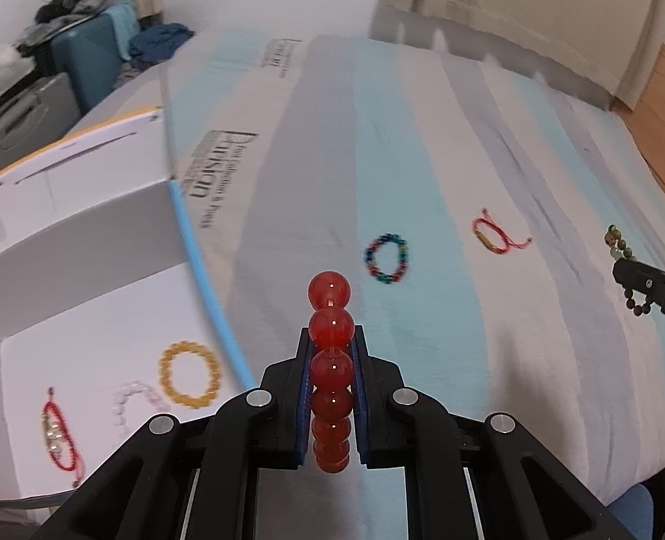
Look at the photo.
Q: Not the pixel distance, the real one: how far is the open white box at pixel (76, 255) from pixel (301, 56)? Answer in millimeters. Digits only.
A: 837
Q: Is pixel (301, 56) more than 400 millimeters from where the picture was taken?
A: yes
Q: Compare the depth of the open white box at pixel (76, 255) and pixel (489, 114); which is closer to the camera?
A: open white box at pixel (76, 255)
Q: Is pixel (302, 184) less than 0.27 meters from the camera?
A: no
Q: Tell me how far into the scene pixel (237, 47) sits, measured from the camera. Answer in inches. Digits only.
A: 31.1
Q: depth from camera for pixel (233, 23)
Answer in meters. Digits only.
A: 0.870
